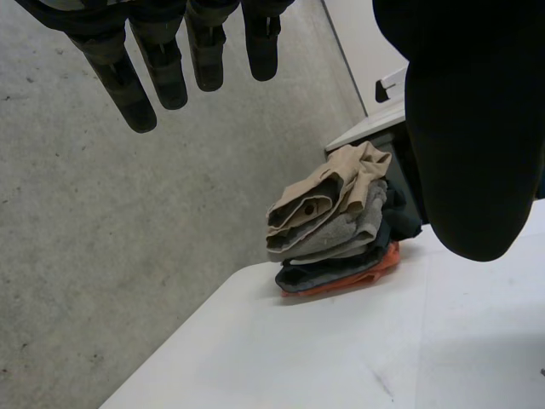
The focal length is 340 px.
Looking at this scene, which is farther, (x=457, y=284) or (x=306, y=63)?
(x=306, y=63)

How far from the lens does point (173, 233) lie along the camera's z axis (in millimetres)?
826

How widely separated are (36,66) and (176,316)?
599mm

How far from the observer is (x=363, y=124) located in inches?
81.46

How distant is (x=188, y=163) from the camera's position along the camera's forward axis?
36.58 inches

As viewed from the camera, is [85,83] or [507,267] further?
[85,83]

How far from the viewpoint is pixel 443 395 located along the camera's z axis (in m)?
0.324

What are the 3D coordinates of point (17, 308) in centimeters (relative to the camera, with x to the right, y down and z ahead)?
(-41.2, 16.3, 53.3)

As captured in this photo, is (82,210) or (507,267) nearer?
(507,267)

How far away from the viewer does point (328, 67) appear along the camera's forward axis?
7.152 ft

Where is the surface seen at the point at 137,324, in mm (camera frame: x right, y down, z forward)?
(-282, 243, 690)

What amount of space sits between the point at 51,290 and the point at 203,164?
518mm

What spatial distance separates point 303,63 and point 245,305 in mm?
1524

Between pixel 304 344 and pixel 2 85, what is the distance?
2.266 ft

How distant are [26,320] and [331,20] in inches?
102.44

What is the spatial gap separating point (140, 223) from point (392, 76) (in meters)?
1.513

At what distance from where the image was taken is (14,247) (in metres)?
0.550

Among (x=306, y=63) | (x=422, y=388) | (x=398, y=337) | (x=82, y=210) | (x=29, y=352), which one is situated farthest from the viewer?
(x=306, y=63)

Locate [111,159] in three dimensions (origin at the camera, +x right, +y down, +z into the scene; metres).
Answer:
(-0.359, -0.106, 0.741)

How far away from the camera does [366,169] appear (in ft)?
1.800

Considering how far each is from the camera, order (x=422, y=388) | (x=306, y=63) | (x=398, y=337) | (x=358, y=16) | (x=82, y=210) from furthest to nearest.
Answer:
1. (x=358, y=16)
2. (x=306, y=63)
3. (x=82, y=210)
4. (x=398, y=337)
5. (x=422, y=388)

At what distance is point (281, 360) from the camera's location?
483mm

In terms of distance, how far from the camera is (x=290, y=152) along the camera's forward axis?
56.99 inches
